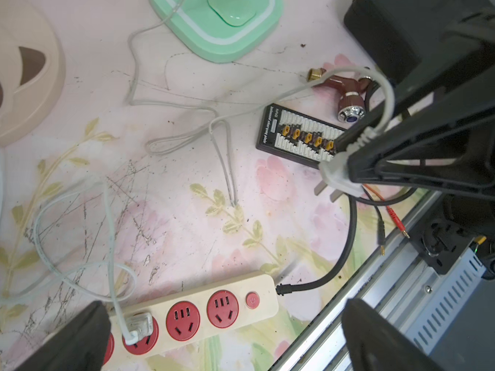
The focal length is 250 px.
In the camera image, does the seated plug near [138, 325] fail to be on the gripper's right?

yes

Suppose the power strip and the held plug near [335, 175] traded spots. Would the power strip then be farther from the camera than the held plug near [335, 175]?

no

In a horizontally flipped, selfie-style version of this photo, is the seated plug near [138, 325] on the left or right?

right

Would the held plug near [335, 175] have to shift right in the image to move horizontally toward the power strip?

no

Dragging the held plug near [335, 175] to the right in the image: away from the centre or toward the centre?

away from the centre

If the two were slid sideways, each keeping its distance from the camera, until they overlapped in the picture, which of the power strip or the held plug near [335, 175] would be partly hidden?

the power strip

